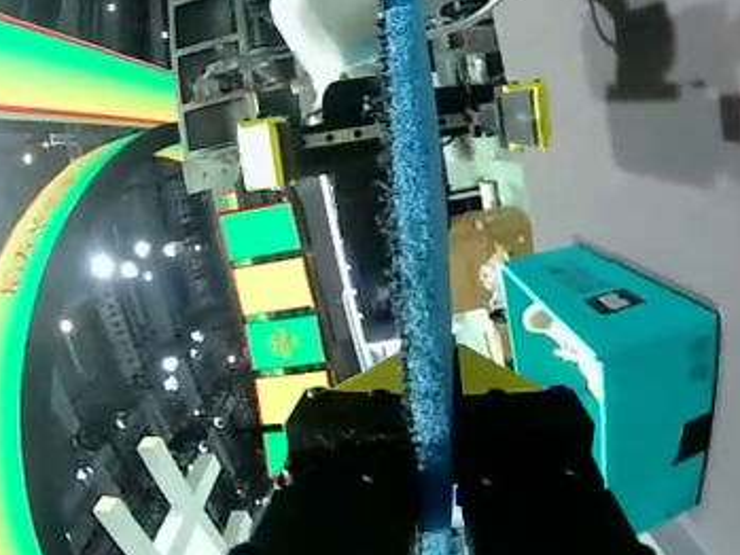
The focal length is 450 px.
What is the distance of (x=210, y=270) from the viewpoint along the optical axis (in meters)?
7.626

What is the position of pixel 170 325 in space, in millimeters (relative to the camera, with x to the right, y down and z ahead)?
(-3164, 868, 6619)

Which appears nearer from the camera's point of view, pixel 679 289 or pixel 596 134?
pixel 679 289

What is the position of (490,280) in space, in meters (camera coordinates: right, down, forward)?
(0.898, 0.035, 3.292)

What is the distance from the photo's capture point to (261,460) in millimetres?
7939

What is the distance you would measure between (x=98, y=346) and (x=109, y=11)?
443.9cm

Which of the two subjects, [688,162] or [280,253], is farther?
[280,253]

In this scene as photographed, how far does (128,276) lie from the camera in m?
5.812

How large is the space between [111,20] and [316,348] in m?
6.250

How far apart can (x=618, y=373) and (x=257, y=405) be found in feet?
27.751

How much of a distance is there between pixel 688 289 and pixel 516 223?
3.140 metres

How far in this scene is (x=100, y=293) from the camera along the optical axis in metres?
5.293

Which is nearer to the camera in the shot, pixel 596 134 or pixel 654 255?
pixel 654 255

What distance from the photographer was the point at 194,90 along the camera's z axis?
2154 mm

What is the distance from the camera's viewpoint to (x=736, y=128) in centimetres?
25.6

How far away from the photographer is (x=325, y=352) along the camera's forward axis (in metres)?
7.983

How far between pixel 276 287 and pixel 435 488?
7888 millimetres

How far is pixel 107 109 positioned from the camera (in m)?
4.577

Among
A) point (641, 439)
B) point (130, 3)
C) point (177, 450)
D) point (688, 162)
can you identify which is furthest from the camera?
point (177, 450)

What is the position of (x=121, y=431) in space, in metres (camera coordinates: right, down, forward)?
(-3.454, 2.241, 5.248)

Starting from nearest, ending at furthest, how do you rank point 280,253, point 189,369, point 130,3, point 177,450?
point 130,3 → point 177,450 → point 189,369 → point 280,253

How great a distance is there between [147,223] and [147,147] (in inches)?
44.47

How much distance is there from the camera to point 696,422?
37.4 centimetres
